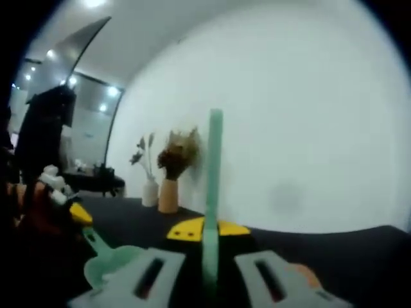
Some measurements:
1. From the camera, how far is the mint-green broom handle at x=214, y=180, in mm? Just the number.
77
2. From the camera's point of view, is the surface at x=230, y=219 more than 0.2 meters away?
yes
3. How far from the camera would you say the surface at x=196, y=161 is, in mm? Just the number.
611
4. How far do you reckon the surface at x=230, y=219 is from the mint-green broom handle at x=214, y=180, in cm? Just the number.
46.2
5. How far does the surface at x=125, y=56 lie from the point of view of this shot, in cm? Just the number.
123.0
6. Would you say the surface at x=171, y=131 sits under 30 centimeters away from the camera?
no
